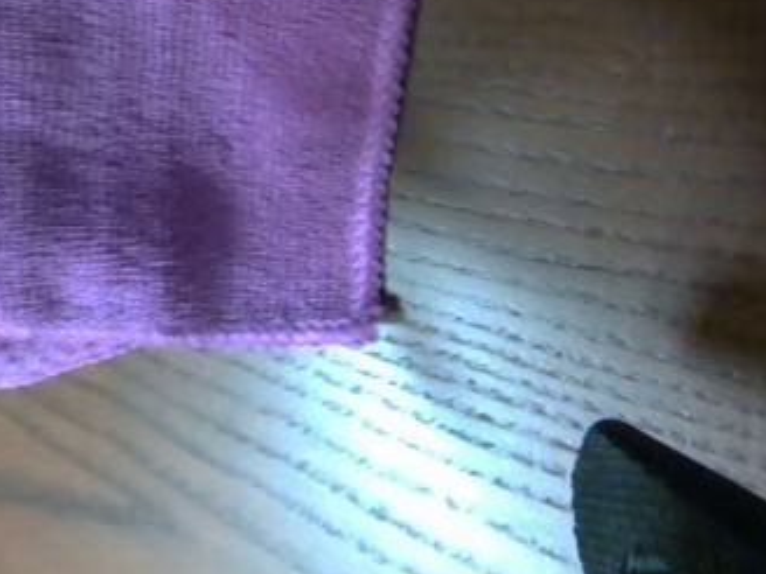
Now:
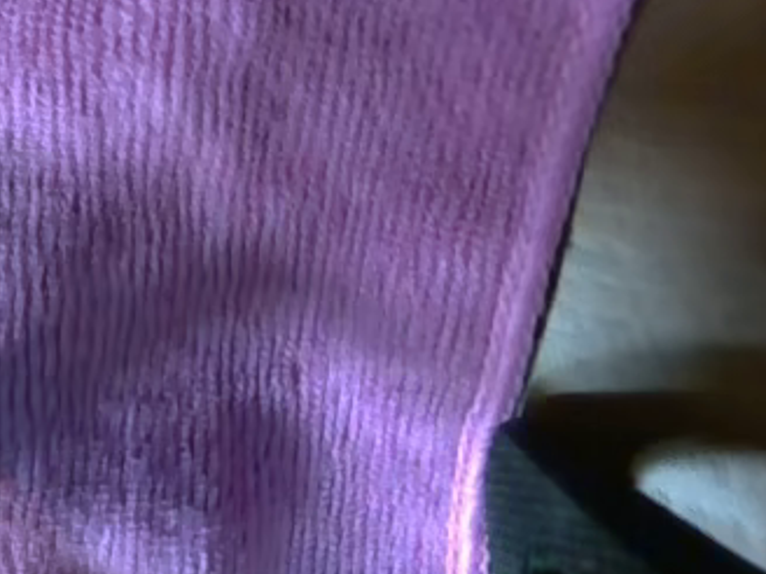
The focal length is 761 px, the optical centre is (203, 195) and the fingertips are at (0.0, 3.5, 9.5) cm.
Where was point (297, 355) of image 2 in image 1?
[229, 135]
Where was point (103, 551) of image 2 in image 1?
[81, 279]
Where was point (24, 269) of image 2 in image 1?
[18, 52]
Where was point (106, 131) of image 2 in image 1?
out of view
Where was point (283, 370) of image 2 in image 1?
[218, 147]
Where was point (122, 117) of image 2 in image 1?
out of view
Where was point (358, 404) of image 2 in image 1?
[277, 168]
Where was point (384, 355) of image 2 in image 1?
[294, 122]
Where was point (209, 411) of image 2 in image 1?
[160, 175]
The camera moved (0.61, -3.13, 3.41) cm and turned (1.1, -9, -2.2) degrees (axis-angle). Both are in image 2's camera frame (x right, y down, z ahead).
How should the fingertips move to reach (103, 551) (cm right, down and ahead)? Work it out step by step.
Match in image 1: (81, 279)
Lens distortion: small
With the camera's turn undone = (81, 279) rotated by (-1.1, 9, 2.2) degrees = (198, 290)
Disparity in y = 290 - 551 = -261 px
Pixels from centre = 290 - 195 = 95 px
Depth = (focal length × move down - pixels from centre × move ahead) / disparity = (761 × (-3.13) - 95 × 3.41) / (-261) = (-2381.93 - 323.95) / (-261) = -2705.88 / (-261) = 10.4 cm
Right of the camera = (x - centre x) × depth / focal length = (103 - 203) × 10.4 / 761 = -1.4 cm
Down from the camera = (y - centre y) × depth / focal length = (551 - 195) × 10.4 / 761 = 4.9 cm
From the fingertips = (right, down, depth) - fingertips = (-1.4, 4.9, 10.4) - (0.0, 3.5, 9.5) = (-1.4, 1.4, 0.9) cm
Between the fingers? maybe
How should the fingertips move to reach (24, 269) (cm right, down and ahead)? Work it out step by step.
Match in image 1: (18, 52)
Lens distortion: small
With the camera's turn undone = (18, 52) rotated by (-1.1, 9, 2.2) degrees = (146, 66)
Disparity in y = 66 - 269 = -203 px
Pixels from centre = 66 - 195 = -129 px
Depth = (focal length × move down - pixels from centre × move ahead) / disparity = (761 × (-3.13) - (-129) × 3.41) / (-203) = (-2381.93 - (-439.89)) / (-203) = -1942.04 / (-203) = 9.6 cm
Right of the camera = (x - centre x) × depth / focal length = (24 - 203) × 9.6 / 761 = -2.3 cm
Down from the camera = (y - centre y) × depth / focal length = (269 - 195) × 9.6 / 761 = 0.9 cm
From the fingertips = (right, down, depth) - fingertips = (-2.3, 0.9, 9.6) - (0.0, 3.5, 9.5) = (-2.3, -2.6, 0.1) cm
Between the fingers? no
